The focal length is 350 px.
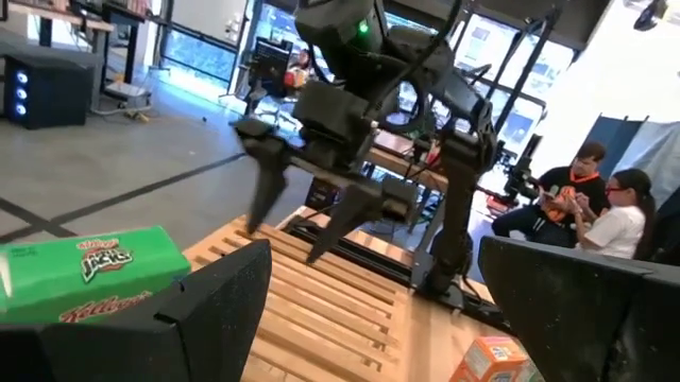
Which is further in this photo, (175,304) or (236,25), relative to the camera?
(236,25)

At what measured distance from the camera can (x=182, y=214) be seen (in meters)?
2.232

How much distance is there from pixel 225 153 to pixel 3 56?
1.689m

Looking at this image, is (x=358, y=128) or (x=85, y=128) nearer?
(x=358, y=128)

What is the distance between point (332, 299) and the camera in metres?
0.386

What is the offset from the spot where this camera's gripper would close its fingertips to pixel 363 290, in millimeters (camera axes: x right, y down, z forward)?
(15, 101, 319)

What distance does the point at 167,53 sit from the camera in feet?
14.999

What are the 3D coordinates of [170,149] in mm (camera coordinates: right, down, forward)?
(-1546, -404, 3052)

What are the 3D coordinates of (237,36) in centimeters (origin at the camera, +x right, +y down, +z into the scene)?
(-135.9, -202.3, 437.2)

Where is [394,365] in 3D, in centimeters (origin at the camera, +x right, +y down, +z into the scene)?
(4.9, 16.5, 32.8)

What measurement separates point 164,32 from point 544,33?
454.7 centimetres

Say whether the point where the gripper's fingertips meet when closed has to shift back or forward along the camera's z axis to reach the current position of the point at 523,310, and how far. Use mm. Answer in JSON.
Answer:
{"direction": "back", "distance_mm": 25}

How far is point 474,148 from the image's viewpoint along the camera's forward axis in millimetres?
561

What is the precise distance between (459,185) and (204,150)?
3.115 metres

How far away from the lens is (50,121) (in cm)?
262.4

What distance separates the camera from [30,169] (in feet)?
6.918

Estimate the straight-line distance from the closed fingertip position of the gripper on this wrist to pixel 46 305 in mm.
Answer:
129

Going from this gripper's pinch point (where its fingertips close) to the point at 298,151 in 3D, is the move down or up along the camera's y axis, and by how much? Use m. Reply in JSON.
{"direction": "up", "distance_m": 0.057}

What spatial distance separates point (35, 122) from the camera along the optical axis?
252.9 centimetres

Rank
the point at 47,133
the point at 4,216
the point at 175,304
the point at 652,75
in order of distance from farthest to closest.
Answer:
the point at 652,75 → the point at 47,133 → the point at 4,216 → the point at 175,304

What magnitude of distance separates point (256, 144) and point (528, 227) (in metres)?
2.741

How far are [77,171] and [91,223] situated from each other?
2.094 feet

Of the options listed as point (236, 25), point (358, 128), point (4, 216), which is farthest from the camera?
point (236, 25)

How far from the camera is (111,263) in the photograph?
0.489 feet

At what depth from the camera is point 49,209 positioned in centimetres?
184.6

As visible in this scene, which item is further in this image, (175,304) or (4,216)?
(4,216)

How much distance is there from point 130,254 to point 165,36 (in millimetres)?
5335
